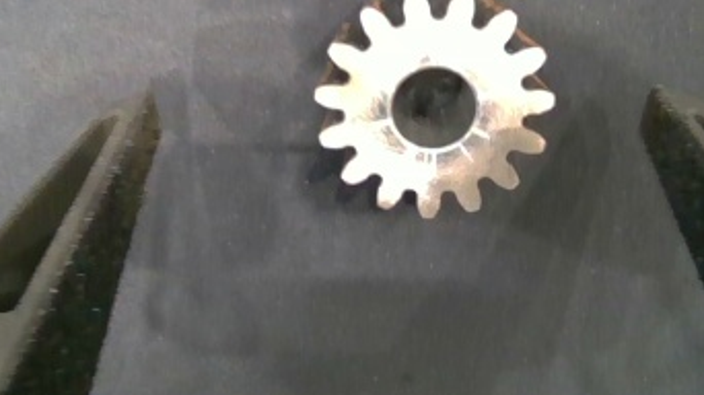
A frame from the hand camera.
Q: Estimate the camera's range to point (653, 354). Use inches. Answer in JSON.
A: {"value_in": 6.4}
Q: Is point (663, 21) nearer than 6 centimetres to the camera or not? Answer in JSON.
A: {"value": false}
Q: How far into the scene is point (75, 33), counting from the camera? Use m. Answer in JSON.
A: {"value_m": 0.140}
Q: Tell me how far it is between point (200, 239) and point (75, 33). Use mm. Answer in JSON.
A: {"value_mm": 54}
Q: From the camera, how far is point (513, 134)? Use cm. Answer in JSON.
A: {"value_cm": 12.0}
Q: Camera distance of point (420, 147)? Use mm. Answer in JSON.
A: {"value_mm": 122}
